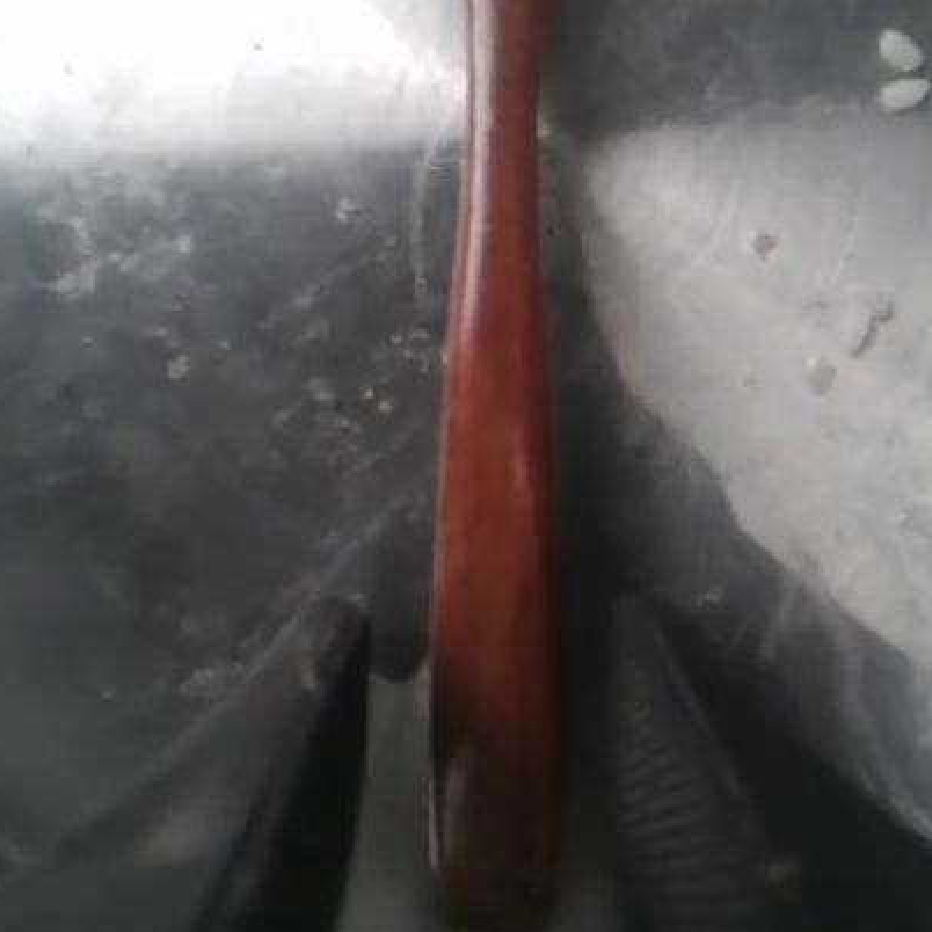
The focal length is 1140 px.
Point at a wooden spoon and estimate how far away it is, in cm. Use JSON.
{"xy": [497, 770], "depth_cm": 11.5}
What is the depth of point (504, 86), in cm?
11.6
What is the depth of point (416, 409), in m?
0.13
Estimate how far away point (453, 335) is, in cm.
11.6
